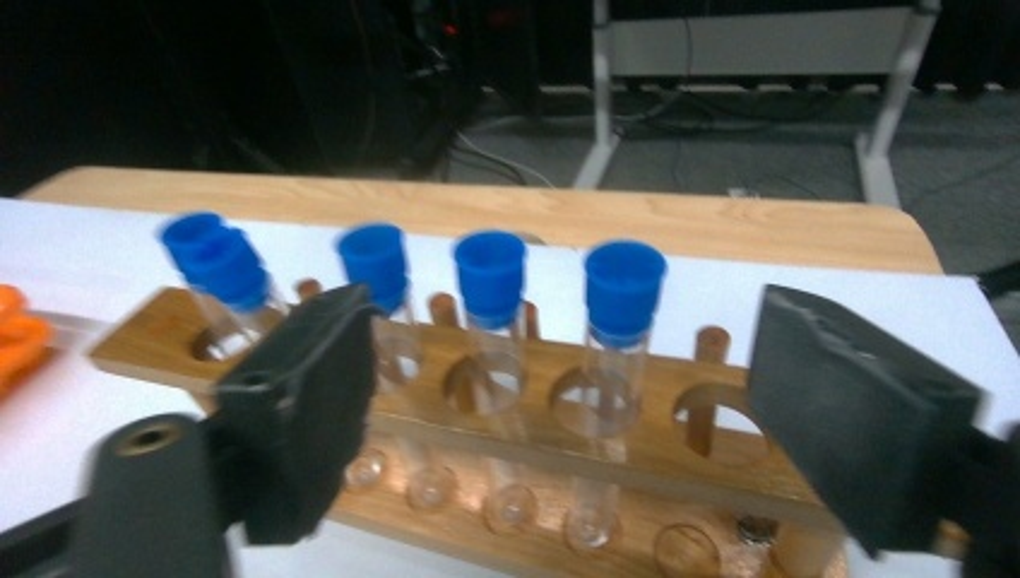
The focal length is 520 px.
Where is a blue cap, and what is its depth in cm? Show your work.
Pixel: (489, 251)
Endpoints: (490, 232), (490, 328)
Size in the image = 328 − 232 = 96 px
Actual size ≈ 2.2 cm
Depth = focal length × actual size / size in the image = 520 × 2.2 / 96 = 11.9 cm
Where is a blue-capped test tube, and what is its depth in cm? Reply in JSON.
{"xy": [369, 246], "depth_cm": 12.6}
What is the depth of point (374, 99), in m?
1.470
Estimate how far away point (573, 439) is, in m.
0.122
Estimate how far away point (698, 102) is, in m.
1.869
